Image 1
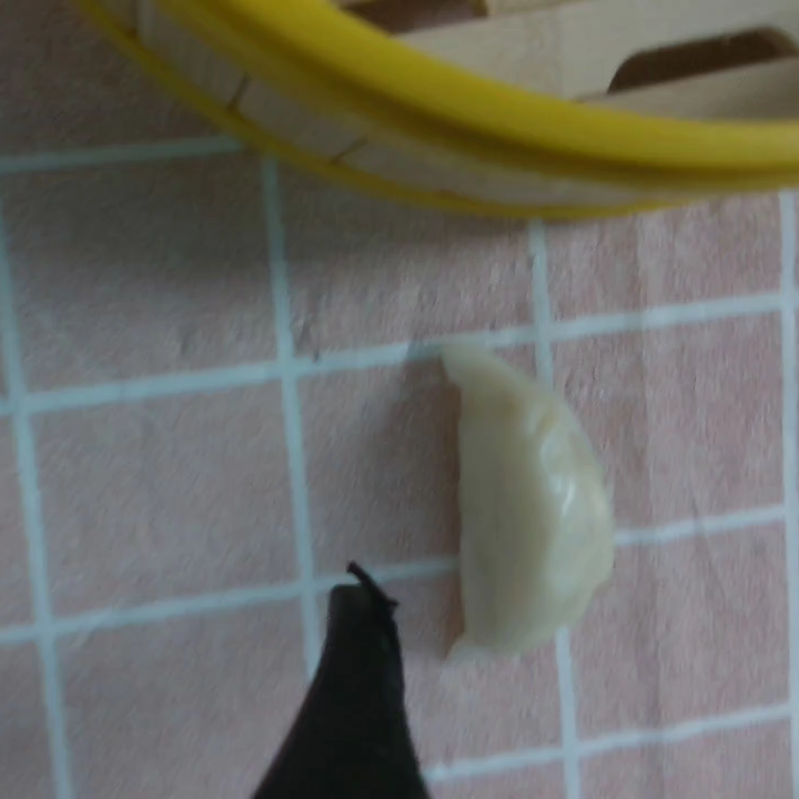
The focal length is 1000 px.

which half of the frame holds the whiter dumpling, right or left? Right
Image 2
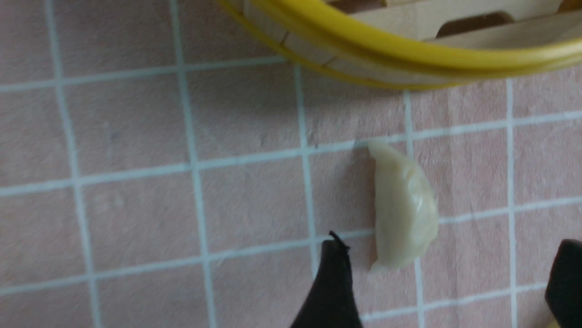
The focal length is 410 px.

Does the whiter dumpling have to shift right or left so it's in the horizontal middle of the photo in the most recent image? Left
